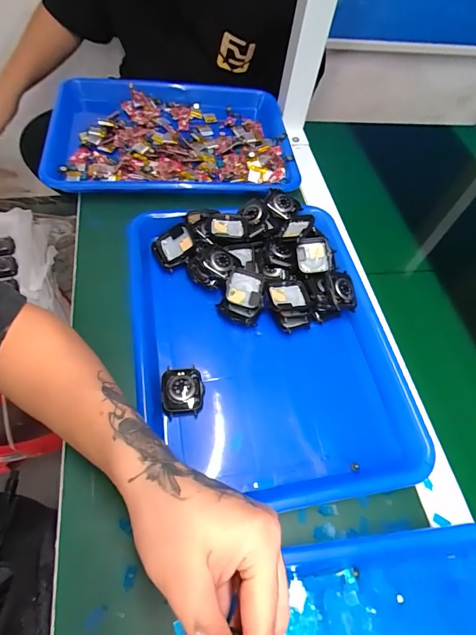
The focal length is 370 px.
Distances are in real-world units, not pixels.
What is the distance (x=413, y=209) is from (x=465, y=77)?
1.957 ft

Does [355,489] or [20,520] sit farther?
[20,520]

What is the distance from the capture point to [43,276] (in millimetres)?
659

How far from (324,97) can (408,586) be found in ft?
3.73

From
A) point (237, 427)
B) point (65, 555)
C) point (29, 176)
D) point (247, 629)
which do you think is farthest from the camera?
point (29, 176)

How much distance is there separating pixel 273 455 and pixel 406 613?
145 mm

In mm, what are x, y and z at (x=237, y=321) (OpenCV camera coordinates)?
(-1, 4, 387)

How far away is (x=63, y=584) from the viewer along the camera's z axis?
0.884 feet

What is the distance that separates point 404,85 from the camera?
1080mm

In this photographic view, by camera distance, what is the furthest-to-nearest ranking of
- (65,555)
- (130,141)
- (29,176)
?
(29,176) > (130,141) > (65,555)

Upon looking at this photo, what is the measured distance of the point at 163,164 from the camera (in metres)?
0.49

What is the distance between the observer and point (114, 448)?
0.24m

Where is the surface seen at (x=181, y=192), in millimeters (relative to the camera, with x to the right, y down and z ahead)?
(-73, -161, 481)

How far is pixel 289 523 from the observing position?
0.31 meters

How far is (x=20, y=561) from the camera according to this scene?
346mm

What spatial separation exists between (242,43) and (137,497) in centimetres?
79.1

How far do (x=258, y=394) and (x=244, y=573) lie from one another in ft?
0.60

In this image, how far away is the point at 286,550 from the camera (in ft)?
0.90

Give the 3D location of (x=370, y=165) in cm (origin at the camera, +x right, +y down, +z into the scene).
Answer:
(26.4, -30.3, 74.2)

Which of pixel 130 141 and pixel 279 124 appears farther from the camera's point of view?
pixel 279 124

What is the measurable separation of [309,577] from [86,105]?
0.67 meters

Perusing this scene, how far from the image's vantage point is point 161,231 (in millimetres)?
433

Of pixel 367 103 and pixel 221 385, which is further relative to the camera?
pixel 367 103
